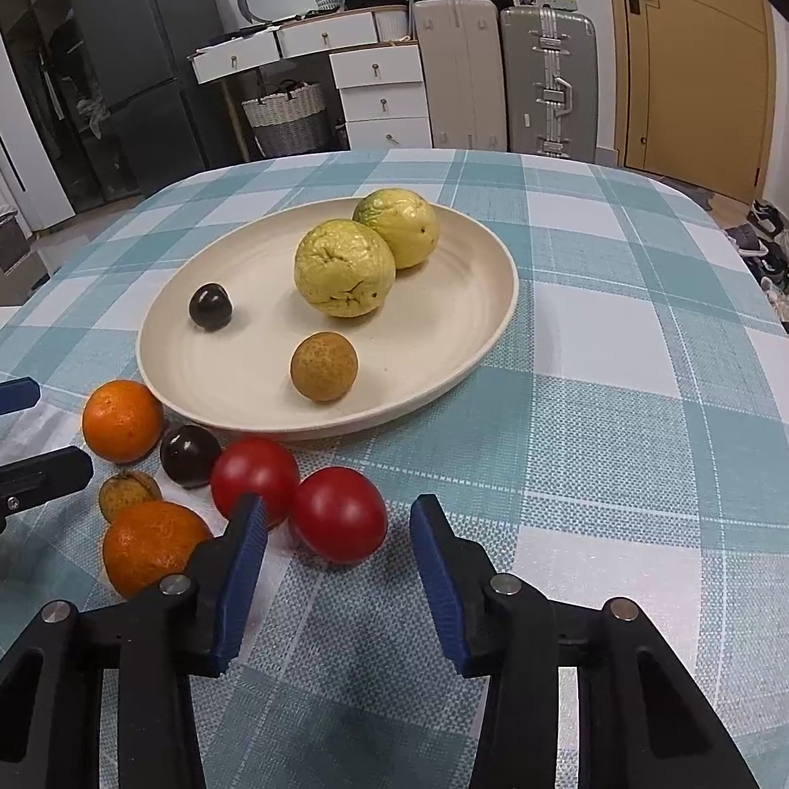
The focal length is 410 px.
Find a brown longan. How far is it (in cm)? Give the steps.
Pixel: (323, 366)
Opposite edges: (308, 398), (340, 335)
Apparent size = sqrt((340 - 308)**2 + (398 - 335)**2) = 71 px
True size ~ 2.8 cm
Depth = focal length * true size / apparent size = 410 * 2.8 / 71 = 16.2 cm
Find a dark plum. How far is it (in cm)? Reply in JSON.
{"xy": [209, 304], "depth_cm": 21.3}
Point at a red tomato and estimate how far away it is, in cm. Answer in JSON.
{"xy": [340, 513], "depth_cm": 11.7}
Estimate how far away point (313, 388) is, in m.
0.16
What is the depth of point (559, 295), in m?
0.20
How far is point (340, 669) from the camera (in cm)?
10.9
